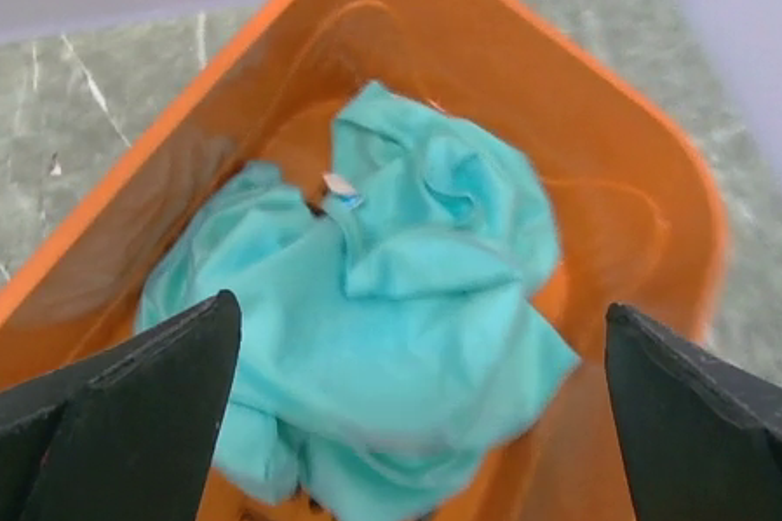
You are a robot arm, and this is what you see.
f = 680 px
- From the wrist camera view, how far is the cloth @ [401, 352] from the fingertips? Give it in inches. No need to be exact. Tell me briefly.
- I estimate 10 inches.
